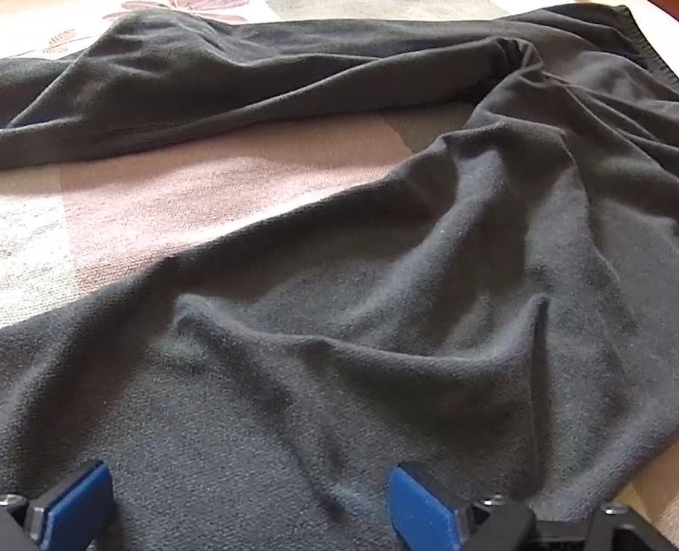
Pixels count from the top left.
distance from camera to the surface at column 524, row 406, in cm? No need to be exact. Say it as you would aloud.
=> eighteen centimetres
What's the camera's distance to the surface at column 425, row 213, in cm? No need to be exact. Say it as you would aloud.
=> twenty-three centimetres
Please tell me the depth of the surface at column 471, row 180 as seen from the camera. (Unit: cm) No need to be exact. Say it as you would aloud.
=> twenty-five centimetres
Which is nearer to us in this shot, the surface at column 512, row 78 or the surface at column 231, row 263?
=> the surface at column 231, row 263
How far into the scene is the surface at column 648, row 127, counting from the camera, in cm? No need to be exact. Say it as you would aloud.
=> thirty-five centimetres
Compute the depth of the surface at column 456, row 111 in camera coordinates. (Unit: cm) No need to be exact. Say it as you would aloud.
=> thirty-two centimetres
